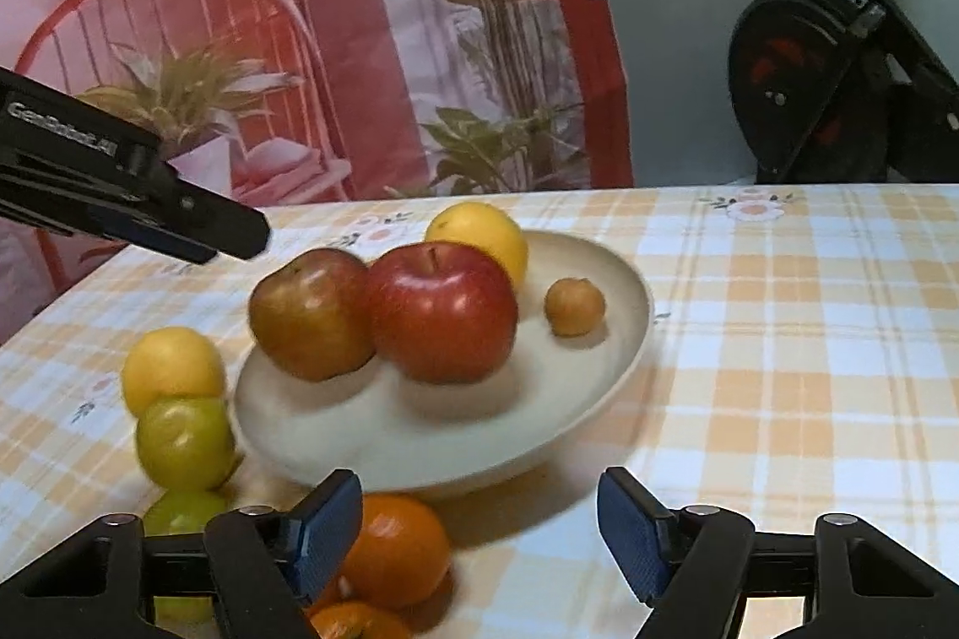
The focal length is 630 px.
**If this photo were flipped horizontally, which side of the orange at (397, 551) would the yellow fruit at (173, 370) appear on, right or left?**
right

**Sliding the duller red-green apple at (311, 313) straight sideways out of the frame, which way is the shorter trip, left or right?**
left

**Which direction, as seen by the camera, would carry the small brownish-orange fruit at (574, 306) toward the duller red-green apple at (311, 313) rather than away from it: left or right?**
left

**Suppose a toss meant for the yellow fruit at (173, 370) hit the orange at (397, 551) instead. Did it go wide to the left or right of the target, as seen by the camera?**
right

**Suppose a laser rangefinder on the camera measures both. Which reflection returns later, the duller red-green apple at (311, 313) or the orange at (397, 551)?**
the duller red-green apple

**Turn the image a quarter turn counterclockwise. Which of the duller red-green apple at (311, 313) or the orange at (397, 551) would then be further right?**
the orange

